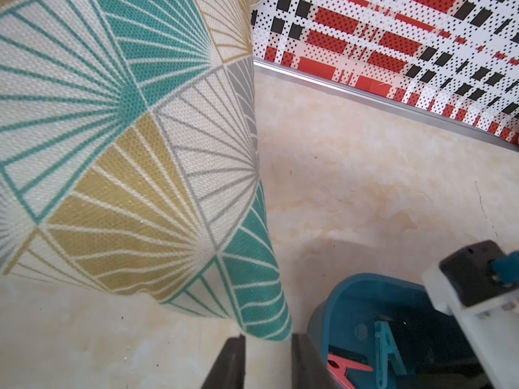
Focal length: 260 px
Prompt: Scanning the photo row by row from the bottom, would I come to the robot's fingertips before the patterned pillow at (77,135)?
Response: yes

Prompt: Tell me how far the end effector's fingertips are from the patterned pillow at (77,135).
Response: around 0.119 meters

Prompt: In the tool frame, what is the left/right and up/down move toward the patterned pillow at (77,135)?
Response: left: 0.086 meters; up: 0.060 meters

